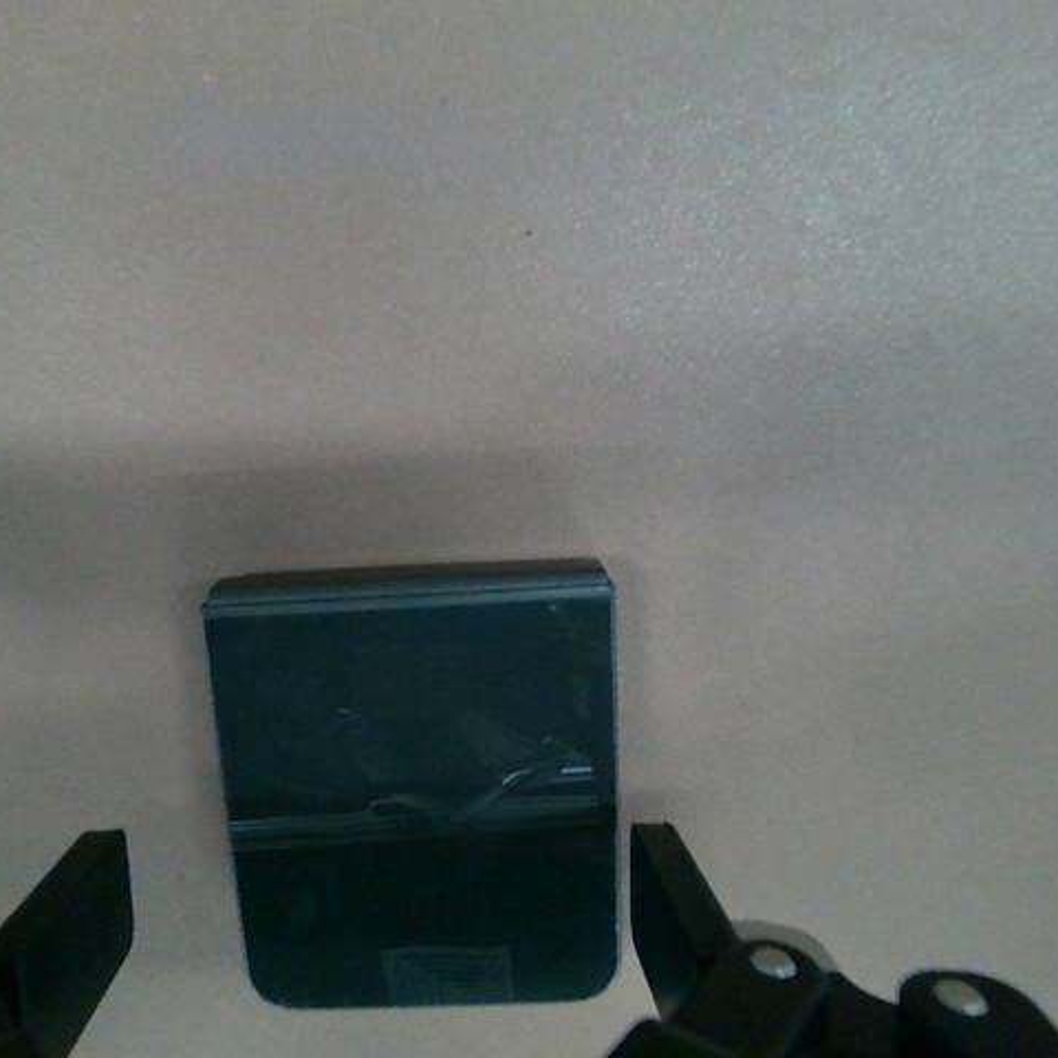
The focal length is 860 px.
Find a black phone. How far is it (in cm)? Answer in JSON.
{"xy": [411, 750], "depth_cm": 14.5}
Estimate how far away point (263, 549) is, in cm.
15.7
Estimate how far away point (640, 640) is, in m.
0.159
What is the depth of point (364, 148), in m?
0.143
